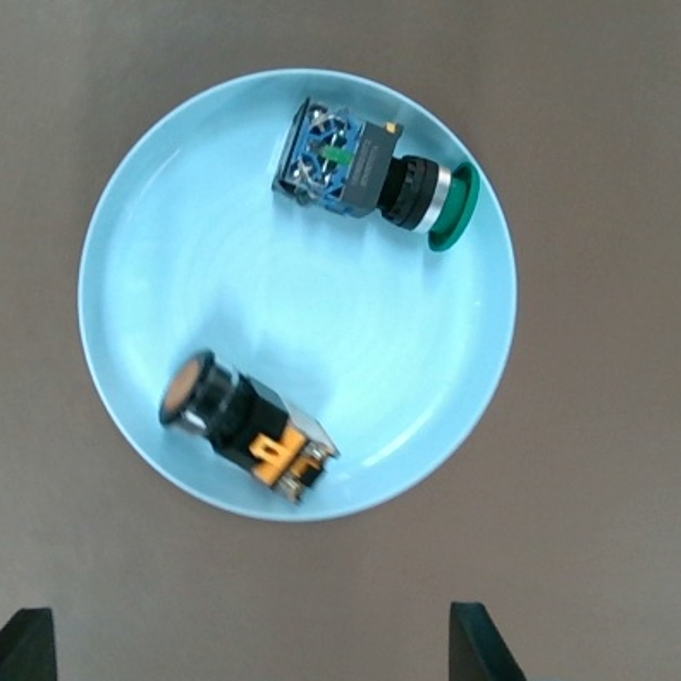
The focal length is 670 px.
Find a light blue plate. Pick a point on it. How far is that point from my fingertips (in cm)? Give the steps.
Where the fingertips would meet: at (255, 618), depth ≈ 16.4 cm
Light blue plate: at (379, 332), depth ≈ 30.0 cm
Forward = object depth - fingertip depth = 30.0 - 16.4 = 13.6 cm
Right of the fingertips ≈ 4.7 cm
Down from the fingertips ≈ -7.8 cm
Total distance = √(forward² + right² + down²) = √(13.6² + 4.7² + (-7.8)²) = 16.4 cm
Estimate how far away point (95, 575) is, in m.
0.29
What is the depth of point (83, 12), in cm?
25.5
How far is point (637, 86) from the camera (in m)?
0.31
